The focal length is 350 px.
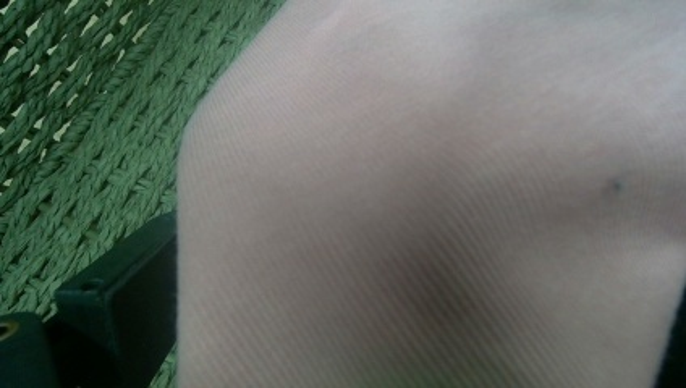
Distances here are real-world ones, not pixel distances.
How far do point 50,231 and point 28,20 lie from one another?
7.2 cm

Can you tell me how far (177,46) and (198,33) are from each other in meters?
0.011

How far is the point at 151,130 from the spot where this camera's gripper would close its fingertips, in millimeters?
97

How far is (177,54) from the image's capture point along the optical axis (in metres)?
0.154

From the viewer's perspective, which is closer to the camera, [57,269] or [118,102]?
[57,269]

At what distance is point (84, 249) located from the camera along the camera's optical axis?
12.9 cm

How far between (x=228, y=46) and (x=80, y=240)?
0.323ft

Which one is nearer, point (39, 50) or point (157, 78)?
point (39, 50)

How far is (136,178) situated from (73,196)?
2.5 centimetres

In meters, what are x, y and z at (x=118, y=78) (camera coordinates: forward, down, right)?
(0.149, -0.049, -0.096)

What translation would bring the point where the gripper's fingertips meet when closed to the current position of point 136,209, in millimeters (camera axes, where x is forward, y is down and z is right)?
(21, -1, -87)

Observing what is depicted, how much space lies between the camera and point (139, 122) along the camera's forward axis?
144 mm

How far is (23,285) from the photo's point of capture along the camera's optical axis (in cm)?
12.5

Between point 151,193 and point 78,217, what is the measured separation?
2.8 centimetres

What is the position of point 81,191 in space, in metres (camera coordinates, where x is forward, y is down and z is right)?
(0.136, -0.001, -0.101)

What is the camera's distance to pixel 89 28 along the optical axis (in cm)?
12.9

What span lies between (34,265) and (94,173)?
38mm

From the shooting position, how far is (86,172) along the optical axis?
5.43 inches

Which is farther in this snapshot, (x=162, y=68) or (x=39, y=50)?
(x=162, y=68)

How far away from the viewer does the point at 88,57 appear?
0.133m

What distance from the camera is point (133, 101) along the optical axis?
14.7 cm

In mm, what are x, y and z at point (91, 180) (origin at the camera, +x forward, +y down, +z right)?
(136, -5, -98)

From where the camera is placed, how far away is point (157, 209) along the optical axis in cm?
13.4

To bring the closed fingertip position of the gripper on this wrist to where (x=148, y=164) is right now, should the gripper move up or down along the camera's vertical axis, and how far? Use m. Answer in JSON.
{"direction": "up", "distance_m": 0.018}
